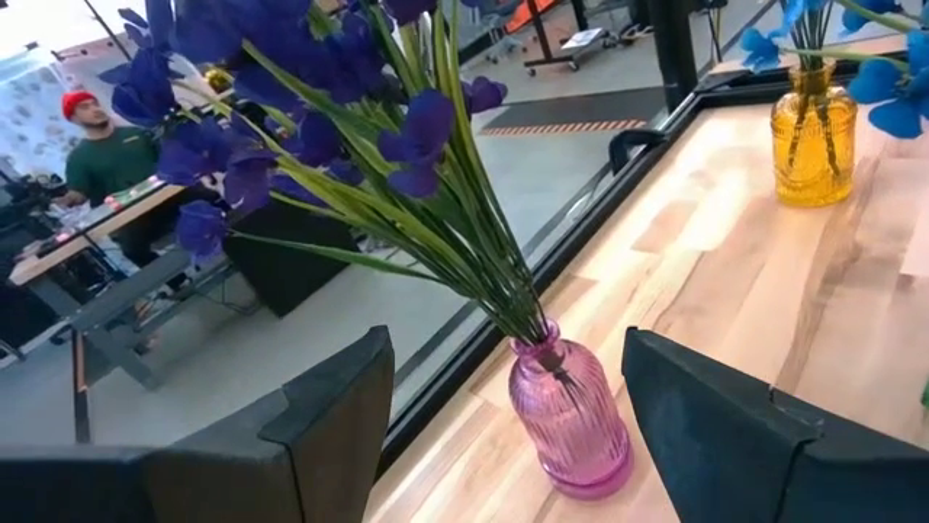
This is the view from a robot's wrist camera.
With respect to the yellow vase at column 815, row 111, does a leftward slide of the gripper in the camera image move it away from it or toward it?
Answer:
Away from it
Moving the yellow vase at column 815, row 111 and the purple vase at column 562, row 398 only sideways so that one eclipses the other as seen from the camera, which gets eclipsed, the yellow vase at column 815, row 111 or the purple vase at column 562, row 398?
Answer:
The yellow vase
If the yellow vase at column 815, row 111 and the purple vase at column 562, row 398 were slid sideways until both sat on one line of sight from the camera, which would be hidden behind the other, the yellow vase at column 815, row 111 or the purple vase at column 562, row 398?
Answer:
The yellow vase
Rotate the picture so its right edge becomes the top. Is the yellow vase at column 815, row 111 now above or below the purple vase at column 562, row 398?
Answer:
Above
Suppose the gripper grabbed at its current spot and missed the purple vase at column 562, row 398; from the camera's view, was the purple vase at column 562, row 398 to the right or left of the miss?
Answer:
Right
